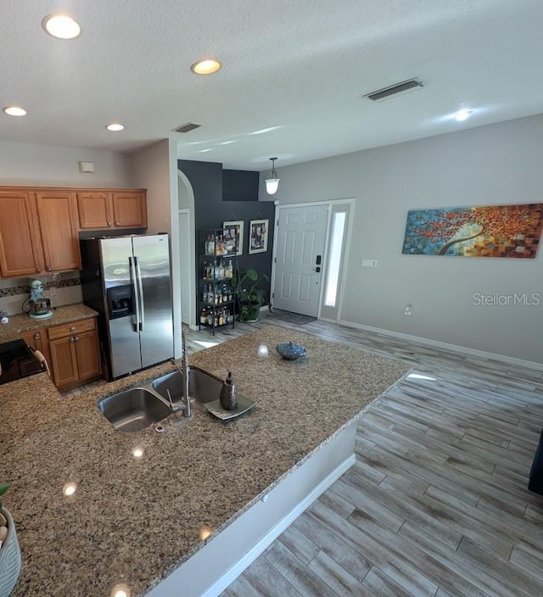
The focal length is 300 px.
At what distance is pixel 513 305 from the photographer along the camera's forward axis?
12.1 ft

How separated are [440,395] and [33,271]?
14.2ft

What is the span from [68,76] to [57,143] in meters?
1.81

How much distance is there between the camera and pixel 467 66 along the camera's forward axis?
1918mm

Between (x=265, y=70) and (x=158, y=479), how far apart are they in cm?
209

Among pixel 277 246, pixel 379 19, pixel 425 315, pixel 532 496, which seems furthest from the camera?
pixel 277 246

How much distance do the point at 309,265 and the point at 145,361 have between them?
3.26m

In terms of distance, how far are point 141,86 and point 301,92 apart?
1045mm

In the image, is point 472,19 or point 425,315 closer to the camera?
point 472,19

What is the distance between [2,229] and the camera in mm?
2695

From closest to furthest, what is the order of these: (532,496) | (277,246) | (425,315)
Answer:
(532,496)
(425,315)
(277,246)

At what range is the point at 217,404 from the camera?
57.9 inches

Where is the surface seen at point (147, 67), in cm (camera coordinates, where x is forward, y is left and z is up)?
(160, 67, 124)

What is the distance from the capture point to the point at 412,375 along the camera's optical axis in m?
3.57

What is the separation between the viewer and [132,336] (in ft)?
10.8

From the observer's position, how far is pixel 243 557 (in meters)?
1.57

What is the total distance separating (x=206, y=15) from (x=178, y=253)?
2.53 m

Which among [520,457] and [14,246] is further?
[14,246]

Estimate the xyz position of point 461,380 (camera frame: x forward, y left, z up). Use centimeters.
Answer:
(345, -219, -95)

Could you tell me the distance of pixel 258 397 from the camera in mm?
1589

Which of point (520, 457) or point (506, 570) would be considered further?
point (520, 457)

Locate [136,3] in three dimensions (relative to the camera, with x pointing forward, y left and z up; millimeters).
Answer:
(1133, 514, 1121)

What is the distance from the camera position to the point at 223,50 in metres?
1.48
